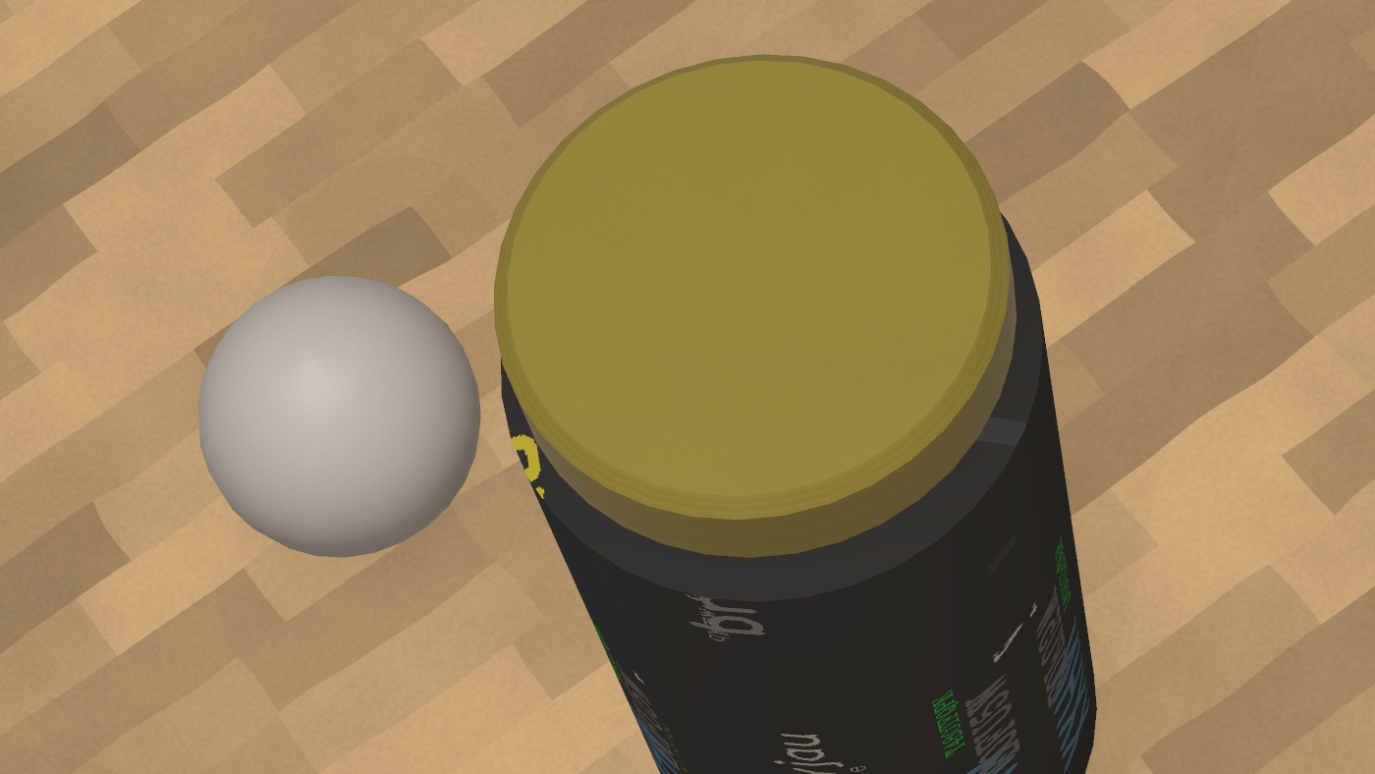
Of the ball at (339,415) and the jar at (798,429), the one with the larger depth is the ball.
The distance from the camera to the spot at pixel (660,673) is 492 millimetres.
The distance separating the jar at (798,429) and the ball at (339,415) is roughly 146 millimetres.
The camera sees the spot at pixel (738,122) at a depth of 461 millimetres.
